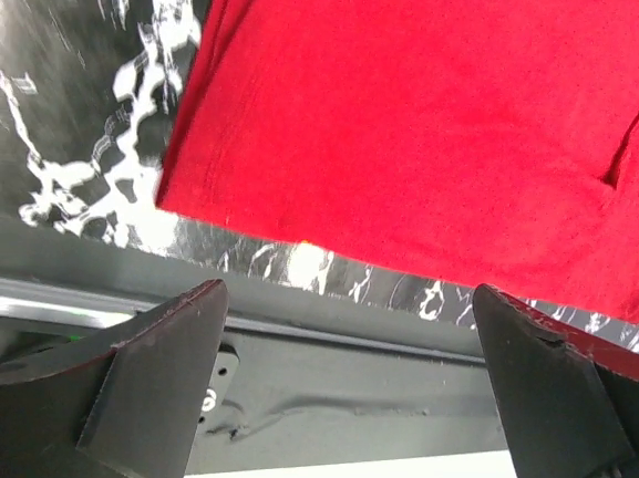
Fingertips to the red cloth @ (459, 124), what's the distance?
Roughly 20.9 cm.
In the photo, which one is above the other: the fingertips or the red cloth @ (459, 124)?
The red cloth @ (459, 124).
